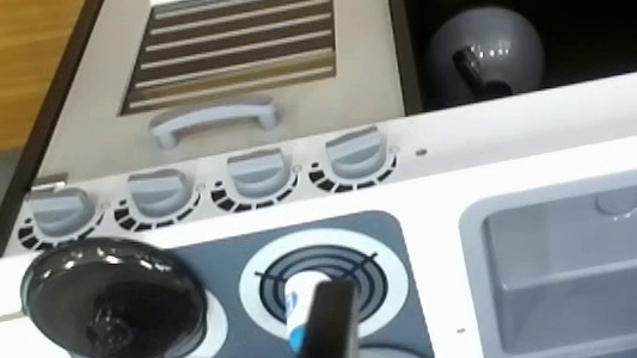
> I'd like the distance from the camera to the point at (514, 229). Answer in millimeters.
691
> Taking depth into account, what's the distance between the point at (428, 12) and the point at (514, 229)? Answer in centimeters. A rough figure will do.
41
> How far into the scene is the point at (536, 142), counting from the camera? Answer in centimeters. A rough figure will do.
58
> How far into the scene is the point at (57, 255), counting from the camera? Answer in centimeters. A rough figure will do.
60
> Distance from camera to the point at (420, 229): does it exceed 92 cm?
no
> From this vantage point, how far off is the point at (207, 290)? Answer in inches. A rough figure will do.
25
